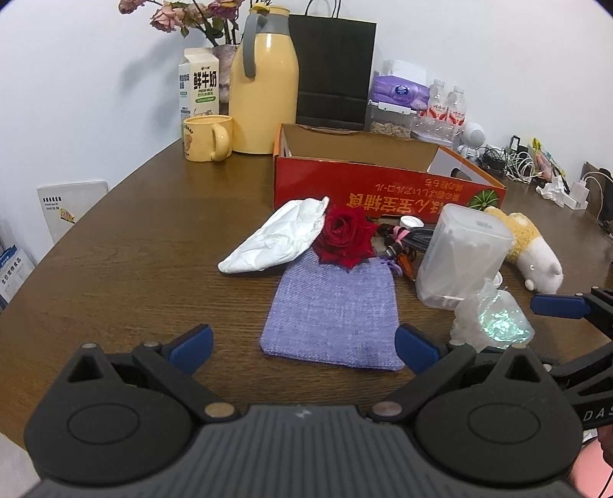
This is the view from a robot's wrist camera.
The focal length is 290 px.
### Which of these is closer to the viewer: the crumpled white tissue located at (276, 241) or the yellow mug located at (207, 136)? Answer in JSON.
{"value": "crumpled white tissue"}

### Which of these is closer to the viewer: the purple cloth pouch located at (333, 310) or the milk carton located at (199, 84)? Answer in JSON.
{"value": "purple cloth pouch"}

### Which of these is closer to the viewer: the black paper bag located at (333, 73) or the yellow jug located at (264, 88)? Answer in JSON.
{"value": "yellow jug"}

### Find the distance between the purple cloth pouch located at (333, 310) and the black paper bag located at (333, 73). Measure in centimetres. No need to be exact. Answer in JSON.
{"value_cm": 58}

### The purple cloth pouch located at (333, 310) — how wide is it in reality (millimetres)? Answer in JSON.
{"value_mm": 98}

